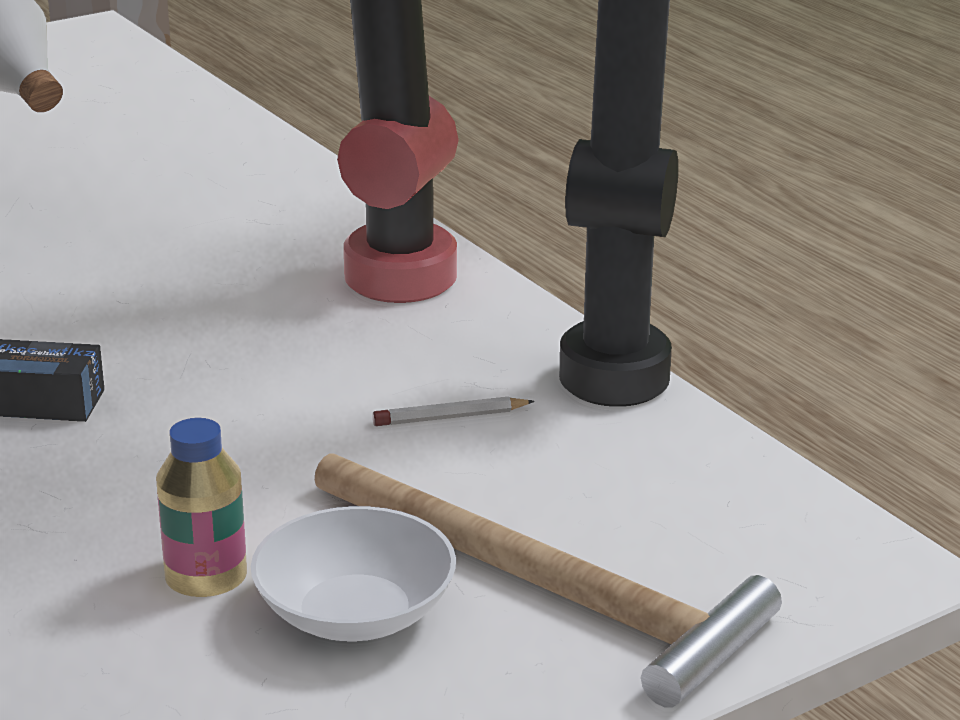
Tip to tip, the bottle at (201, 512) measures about 110 millimetres.
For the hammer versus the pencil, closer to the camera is the hammer.
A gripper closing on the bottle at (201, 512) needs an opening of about 49 millimetres.
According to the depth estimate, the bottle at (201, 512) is 1140 millimetres from the camera.
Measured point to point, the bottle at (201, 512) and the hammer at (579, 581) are 227 millimetres apart.
